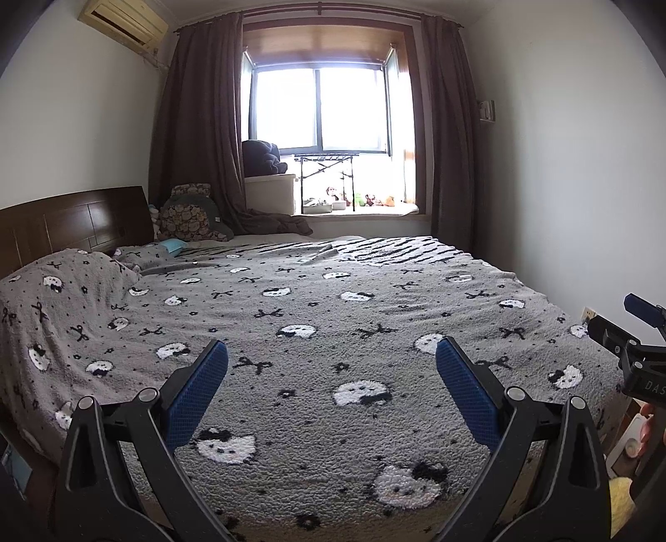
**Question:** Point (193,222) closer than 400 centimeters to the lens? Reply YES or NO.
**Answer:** YES

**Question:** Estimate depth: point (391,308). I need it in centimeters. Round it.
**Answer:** around 69 centimeters

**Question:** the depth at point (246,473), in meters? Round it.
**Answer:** around 0.24 meters

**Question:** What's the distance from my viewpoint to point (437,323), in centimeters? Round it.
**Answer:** around 59 centimeters

